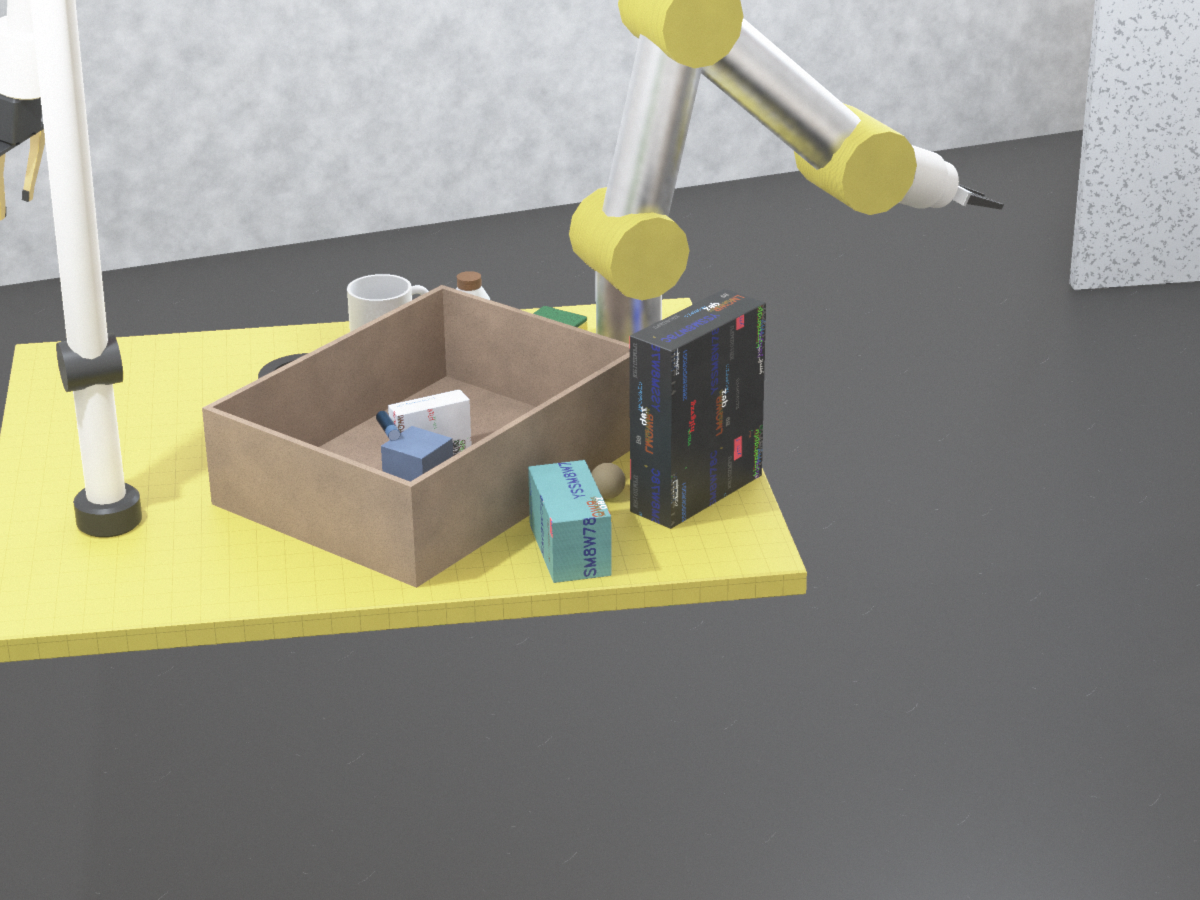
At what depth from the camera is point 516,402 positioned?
2.838 m

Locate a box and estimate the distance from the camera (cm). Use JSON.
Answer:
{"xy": [570, 521], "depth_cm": 244.7}

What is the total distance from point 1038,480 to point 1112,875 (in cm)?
119.8

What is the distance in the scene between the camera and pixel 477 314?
282.8cm

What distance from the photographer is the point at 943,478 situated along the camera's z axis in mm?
4545

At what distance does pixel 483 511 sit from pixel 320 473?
17.8 cm

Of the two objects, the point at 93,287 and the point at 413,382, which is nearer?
the point at 93,287

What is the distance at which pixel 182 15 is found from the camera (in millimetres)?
5249

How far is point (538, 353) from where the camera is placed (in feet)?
9.156

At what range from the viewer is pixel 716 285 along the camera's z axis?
210.50 inches

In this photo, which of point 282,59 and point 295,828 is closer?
point 295,828

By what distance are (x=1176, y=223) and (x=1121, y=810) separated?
200.4 centimetres

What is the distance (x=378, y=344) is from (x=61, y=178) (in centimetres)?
52.1

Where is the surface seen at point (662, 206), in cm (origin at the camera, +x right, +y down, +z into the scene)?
(7.3, -28.6, 279.1)

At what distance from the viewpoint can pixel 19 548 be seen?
8.374 feet

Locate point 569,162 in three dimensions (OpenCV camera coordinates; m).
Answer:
(-0.073, -0.693, 5.732)

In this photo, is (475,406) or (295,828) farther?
(295,828)

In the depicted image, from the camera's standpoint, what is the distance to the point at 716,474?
2.607 meters
